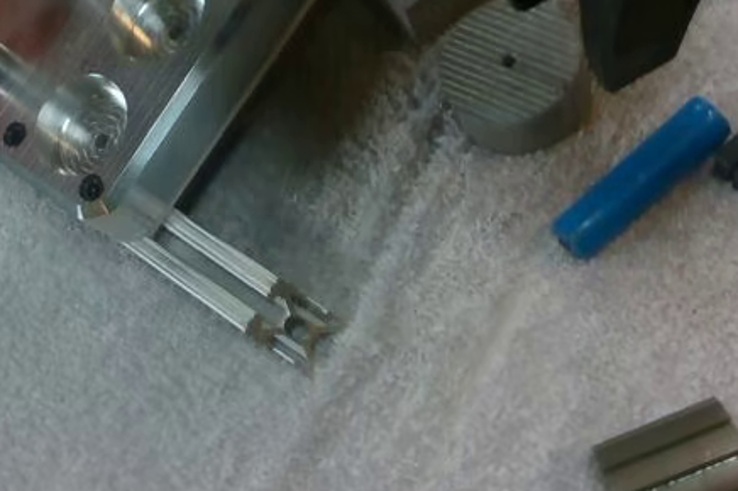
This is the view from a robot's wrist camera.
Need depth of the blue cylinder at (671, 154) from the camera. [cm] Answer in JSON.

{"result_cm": 35.1}

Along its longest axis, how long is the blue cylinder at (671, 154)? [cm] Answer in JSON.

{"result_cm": 6.7}

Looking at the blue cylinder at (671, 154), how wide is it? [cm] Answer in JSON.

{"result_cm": 1.8}

